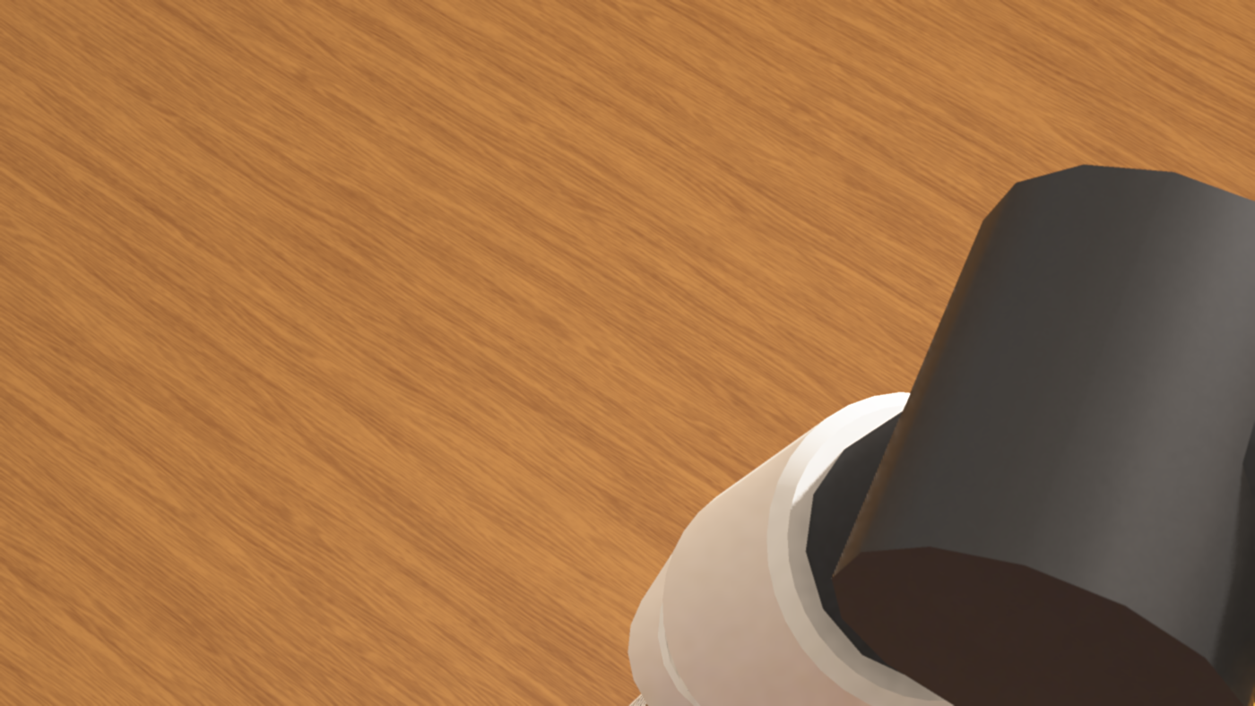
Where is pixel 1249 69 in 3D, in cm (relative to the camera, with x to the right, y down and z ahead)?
(57.0, -26.0, 192.3)

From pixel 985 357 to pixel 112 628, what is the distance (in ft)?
4.768

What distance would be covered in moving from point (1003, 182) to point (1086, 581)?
161.5 cm

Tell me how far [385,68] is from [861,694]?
1.594 m

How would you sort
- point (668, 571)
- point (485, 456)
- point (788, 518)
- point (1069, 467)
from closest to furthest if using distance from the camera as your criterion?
point (1069, 467) < point (788, 518) < point (668, 571) < point (485, 456)

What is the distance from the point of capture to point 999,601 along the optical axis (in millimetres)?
299

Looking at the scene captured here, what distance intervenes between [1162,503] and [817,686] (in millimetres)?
116

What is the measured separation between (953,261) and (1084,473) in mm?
1556

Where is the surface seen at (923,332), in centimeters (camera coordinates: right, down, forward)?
(25.4, -1.7, 179.6)

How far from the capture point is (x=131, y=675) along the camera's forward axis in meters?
1.653

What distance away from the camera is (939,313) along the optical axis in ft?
5.921

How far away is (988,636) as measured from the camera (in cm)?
31.1

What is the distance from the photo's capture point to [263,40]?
193.5cm

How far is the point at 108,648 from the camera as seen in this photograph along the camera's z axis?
1663 mm

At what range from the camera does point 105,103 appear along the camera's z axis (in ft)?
6.242

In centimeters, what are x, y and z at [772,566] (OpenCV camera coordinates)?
(2.7, 3.9, 38.5)

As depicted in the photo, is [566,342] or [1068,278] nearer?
[1068,278]

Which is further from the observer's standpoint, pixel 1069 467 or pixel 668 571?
pixel 668 571

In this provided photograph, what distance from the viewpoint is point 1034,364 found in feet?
0.998

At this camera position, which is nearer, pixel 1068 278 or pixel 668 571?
pixel 1068 278

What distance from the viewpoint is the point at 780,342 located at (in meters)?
1.791

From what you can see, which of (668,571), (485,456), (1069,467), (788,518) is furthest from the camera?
(485,456)
